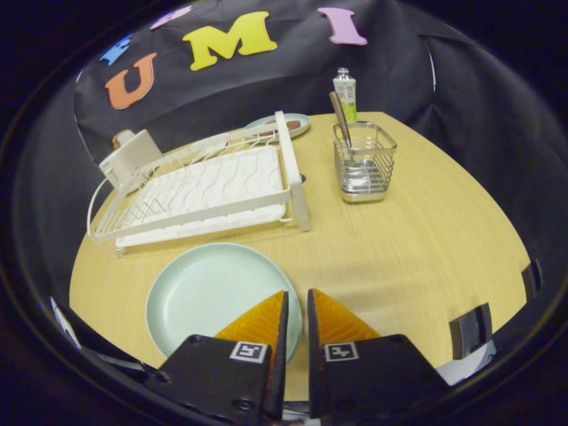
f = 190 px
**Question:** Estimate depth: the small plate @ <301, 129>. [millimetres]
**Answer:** 469 mm

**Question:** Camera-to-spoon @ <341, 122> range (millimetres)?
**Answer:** 246 mm

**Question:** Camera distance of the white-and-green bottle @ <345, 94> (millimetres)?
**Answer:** 373 mm

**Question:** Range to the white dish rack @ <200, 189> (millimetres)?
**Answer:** 370 mm

